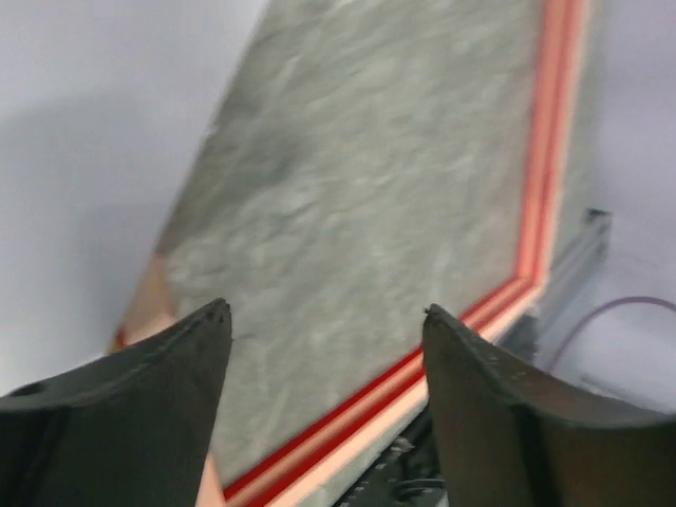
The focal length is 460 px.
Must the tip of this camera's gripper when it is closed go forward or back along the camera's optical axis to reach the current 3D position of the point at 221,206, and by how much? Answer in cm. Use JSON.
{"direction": "forward", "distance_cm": 3.3}

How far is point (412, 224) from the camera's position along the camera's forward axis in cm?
27.5

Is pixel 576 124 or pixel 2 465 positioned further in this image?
pixel 576 124

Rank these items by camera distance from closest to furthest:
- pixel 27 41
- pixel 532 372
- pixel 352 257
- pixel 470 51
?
pixel 532 372 → pixel 27 41 → pixel 352 257 → pixel 470 51

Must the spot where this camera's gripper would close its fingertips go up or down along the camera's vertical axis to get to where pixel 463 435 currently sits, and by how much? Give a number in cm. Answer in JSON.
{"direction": "down", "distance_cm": 2.0}

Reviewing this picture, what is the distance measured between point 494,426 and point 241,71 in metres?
0.151

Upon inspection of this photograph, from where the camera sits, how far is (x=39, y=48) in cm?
12.9

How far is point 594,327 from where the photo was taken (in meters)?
0.624

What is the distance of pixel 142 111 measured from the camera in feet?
0.499

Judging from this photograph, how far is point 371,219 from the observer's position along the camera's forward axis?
0.248 meters

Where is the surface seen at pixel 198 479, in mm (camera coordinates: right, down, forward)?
(-36, 58, 116)

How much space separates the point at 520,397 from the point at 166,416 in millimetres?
69

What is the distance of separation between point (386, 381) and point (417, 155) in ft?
0.469

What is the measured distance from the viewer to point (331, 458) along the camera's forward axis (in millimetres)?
255

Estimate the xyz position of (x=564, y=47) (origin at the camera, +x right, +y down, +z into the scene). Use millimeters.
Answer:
(166, -151, 330)

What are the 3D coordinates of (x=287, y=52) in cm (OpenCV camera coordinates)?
(-2.0, -8.1, 18.4)

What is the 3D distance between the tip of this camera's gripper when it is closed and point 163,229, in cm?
6.9

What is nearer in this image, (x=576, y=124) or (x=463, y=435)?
(x=463, y=435)

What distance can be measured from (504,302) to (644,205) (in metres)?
0.247

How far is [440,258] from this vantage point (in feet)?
1.014

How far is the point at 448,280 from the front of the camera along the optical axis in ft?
1.059

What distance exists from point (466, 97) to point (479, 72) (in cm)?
1.9

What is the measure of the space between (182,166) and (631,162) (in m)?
0.495

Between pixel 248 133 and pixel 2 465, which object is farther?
pixel 248 133

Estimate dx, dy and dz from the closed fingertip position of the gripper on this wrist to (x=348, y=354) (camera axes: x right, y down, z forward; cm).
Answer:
(1.0, 4.0, 11.7)

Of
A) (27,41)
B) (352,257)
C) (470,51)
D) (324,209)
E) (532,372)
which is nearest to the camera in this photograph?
(532,372)

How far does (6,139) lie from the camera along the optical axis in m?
0.129
